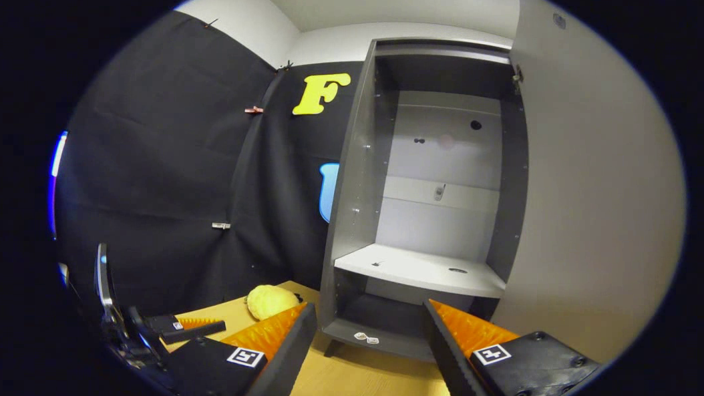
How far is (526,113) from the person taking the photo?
11.03 inches

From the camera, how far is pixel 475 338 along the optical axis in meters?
0.073

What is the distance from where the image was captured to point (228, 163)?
0.819 meters

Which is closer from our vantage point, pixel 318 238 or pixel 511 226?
pixel 511 226

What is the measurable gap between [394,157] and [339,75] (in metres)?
0.606

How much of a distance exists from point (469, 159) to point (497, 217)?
0.206 metres

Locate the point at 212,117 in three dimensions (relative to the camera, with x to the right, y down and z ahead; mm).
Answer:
(-594, -388, 705)

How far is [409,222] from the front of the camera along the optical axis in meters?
0.590

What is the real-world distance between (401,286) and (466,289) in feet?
1.016

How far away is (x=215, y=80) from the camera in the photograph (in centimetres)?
66.1

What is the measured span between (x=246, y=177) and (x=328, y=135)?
1.369ft

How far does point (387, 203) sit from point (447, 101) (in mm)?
431

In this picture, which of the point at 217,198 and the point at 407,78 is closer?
the point at 407,78

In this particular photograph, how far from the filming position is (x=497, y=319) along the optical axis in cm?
25.9

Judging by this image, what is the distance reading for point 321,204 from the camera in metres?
0.807

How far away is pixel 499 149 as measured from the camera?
511 millimetres

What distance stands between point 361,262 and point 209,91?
0.947 meters

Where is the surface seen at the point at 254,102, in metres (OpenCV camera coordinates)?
(-0.485, -0.536, 0.885)

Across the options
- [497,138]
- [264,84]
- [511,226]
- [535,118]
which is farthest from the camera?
[264,84]

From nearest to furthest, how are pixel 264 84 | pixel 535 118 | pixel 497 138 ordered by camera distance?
pixel 535 118 → pixel 497 138 → pixel 264 84

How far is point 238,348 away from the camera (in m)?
0.067

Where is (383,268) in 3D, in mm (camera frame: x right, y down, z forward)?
(59, 153, 383)

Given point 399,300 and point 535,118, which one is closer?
point 535,118
